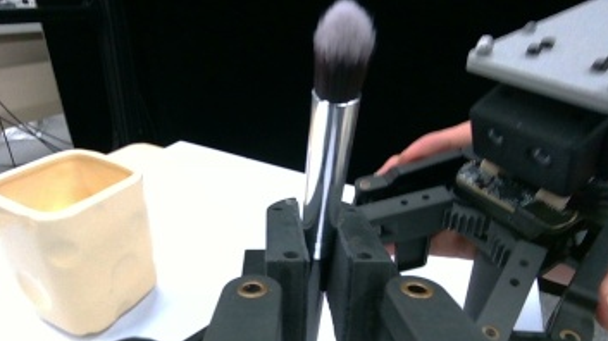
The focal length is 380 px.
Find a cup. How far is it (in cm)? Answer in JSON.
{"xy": [61, 243], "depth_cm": 22.5}
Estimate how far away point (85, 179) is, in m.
0.303
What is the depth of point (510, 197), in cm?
15.6
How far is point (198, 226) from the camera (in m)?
0.405
